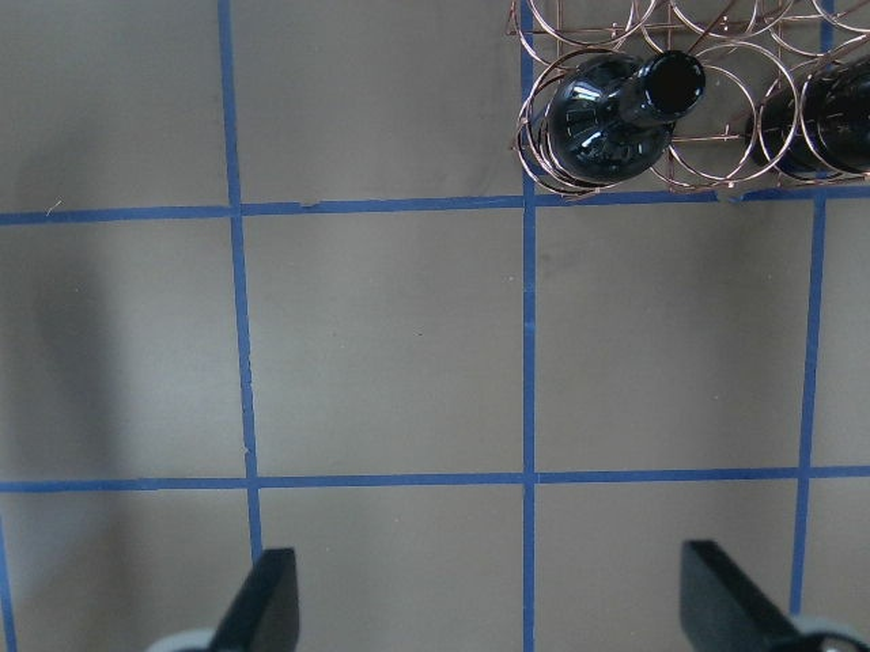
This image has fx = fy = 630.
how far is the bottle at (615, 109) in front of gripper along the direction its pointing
16.9 cm.
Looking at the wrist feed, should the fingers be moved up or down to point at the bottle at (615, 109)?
Up.
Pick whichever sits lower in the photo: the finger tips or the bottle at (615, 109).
The finger tips.
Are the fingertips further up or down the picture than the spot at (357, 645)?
Up.
